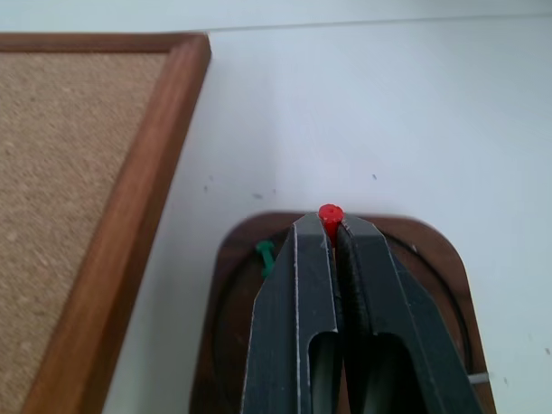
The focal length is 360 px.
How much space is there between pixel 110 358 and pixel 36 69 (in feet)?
0.579

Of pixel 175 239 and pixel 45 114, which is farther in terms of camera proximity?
pixel 45 114

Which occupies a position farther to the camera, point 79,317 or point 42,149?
point 42,149

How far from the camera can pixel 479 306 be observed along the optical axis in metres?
0.128

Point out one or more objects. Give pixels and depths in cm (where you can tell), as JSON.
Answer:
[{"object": "green pushpin", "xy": [266, 258]}, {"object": "red pushpin", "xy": [330, 213], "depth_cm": 9.6}, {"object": "tray", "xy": [438, 258], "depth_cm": 12.6}]

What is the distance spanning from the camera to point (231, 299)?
0.122 meters

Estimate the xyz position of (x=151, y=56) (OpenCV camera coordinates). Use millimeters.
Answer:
(-72, -87, 202)

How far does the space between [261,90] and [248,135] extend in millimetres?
33

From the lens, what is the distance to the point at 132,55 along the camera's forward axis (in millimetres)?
203

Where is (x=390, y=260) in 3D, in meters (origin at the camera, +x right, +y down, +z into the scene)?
(0.023, 0.011, 0.071)

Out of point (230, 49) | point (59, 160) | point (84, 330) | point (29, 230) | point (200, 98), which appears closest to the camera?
point (84, 330)

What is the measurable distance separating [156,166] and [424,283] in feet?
0.374

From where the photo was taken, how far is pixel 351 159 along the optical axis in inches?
6.61

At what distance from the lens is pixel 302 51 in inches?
8.37

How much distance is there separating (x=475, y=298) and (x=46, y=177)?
0.599 feet

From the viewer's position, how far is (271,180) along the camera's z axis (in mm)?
161

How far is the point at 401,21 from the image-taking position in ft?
0.749

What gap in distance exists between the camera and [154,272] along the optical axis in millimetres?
135
